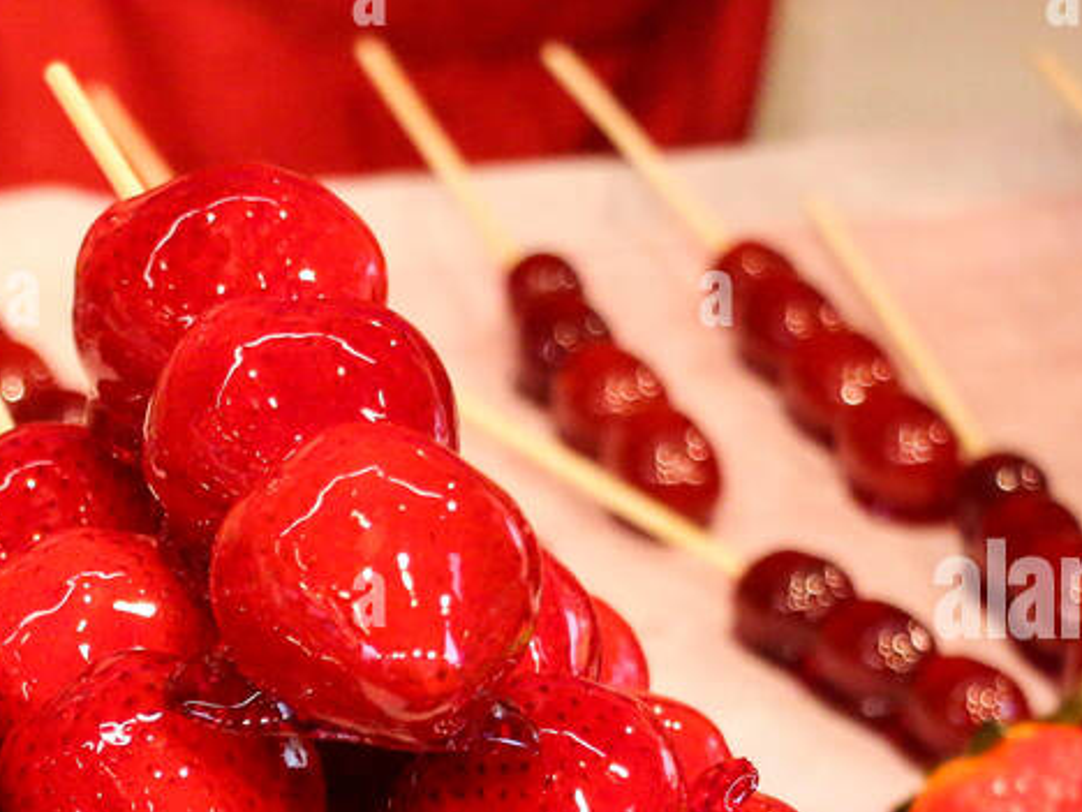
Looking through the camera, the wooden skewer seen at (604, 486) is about 0.682 metres away.
